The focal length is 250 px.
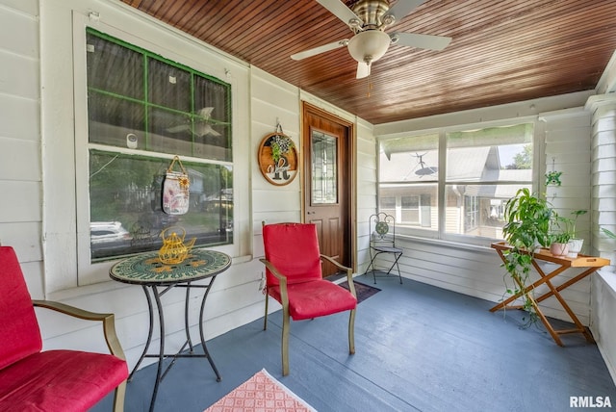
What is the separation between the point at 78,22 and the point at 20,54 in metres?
0.39

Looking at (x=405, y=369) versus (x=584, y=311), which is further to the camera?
(x=584, y=311)

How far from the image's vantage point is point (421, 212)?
394cm

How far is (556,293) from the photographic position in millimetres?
2422

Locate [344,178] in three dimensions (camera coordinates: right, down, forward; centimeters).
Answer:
(55, -42, 388)

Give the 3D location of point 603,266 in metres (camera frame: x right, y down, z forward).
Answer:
(2.53, 0.52, 2.17)

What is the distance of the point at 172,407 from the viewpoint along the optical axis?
1509 millimetres

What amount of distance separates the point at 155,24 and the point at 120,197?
51.7 inches

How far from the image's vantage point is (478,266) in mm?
3285

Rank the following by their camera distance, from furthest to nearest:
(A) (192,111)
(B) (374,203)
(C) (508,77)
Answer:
(B) (374,203) > (C) (508,77) > (A) (192,111)

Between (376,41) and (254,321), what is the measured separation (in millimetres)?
2548

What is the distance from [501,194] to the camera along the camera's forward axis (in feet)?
10.7

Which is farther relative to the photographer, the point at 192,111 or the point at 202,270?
the point at 192,111

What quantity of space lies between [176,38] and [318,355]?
277cm

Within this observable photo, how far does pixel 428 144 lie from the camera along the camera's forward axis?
3850mm

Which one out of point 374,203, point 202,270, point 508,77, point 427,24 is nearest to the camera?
point 202,270

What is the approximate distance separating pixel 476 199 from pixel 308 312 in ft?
9.69

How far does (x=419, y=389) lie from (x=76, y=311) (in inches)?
80.8

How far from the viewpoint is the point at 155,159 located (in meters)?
1.93

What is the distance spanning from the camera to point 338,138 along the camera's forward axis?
377cm

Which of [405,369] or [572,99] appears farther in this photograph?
[572,99]

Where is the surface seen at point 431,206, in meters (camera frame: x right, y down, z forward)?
(1.88, 0.01, 3.84)

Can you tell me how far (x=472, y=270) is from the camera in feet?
10.9
